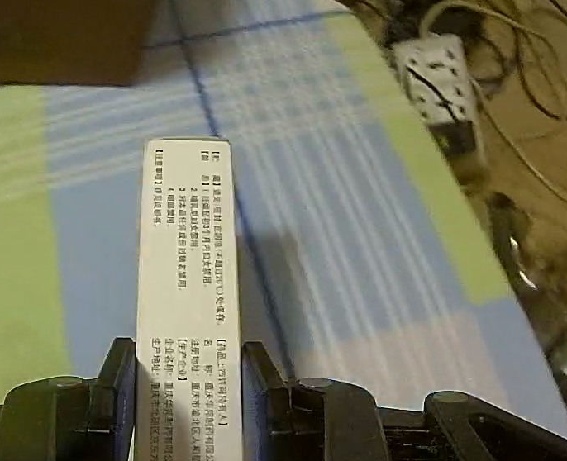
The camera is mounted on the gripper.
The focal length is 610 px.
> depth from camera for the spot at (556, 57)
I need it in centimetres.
Depth: 77.9 cm.
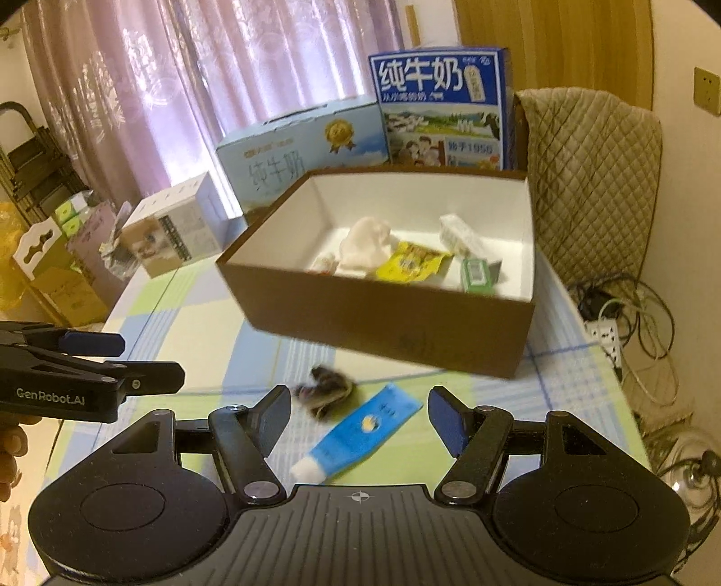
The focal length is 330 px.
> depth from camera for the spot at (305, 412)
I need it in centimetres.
Depth: 35.3 cm.
